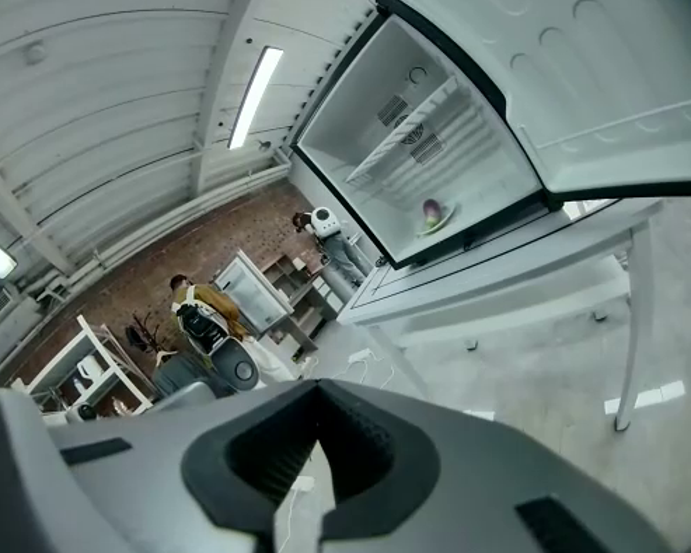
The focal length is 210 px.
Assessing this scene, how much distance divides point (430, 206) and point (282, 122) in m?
3.516

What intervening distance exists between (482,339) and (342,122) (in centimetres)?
130.5

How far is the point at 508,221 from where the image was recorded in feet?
1.353

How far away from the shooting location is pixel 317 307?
318.5 centimetres

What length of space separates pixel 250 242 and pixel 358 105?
9.874ft

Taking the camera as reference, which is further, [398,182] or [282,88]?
[282,88]

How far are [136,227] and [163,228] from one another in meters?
0.414

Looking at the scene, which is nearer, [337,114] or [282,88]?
[337,114]

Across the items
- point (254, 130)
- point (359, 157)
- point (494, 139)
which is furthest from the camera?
point (254, 130)

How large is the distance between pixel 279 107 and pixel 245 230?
6.385ft

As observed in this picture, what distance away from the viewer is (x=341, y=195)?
1.788 ft

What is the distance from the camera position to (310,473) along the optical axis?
3.353ft

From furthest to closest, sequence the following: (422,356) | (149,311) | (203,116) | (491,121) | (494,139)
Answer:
1. (149,311)
2. (203,116)
3. (422,356)
4. (494,139)
5. (491,121)

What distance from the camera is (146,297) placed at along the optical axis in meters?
1.965

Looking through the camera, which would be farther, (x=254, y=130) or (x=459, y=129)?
(x=254, y=130)

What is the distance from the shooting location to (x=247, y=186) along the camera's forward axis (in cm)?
313.6

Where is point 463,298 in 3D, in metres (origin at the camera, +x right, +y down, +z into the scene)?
(0.244, 0.045, 0.414)

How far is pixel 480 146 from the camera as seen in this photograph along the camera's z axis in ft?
1.574

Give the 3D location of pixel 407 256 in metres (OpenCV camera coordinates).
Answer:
(0.165, -0.053, 0.560)

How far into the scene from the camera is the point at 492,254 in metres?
0.386

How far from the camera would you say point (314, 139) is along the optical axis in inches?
20.37

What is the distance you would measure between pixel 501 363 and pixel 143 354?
123.92 inches

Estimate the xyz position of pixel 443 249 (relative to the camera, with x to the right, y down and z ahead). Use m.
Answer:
(0.246, -0.067, 0.512)
